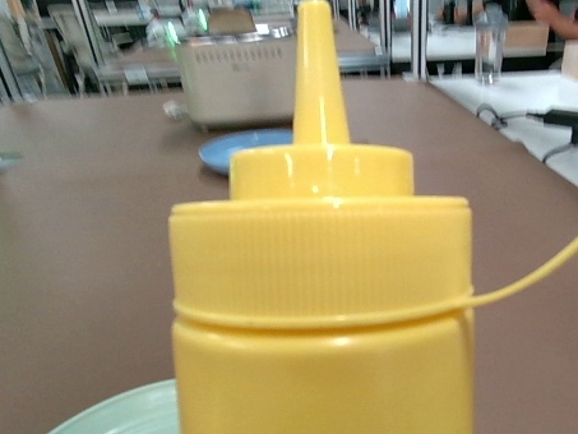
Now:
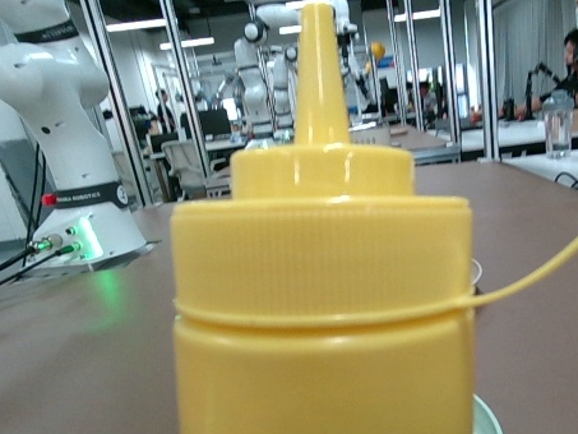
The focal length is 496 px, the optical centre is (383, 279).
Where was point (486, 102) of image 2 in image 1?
[417, 11]
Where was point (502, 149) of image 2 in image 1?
[430, 64]
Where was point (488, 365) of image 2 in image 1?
hidden
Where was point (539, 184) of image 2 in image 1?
[459, 118]
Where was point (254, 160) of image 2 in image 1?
moved
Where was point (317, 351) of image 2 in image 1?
moved
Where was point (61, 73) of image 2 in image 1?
out of view
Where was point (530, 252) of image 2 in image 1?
hidden
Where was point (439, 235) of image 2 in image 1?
moved
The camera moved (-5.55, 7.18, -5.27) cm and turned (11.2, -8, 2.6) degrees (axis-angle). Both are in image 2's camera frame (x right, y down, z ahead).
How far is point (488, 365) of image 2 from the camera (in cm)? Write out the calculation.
Same point in image 1: hidden, so can't triangulate
Depth by eye ≈ 43.5 cm
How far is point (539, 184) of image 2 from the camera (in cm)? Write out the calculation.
Same point in image 1: (459, 118)
Lens distortion: small
With the camera's turn undone = (459, 118) rotated by (-11.2, 8, -2.6) degrees = (522, 212)
Shift in y = 212 - 184 = 28 px
Pixels from centre = 212 - 279 = -67 px
Depth = (focal length * move down - pixels from centre * move ahead) / shift = (496 * 7.18 - (-67) * (-5.27)) / 28 = (3561.28 - 353.09) / 28 = 3208.19 / 28 = 114.6 cm
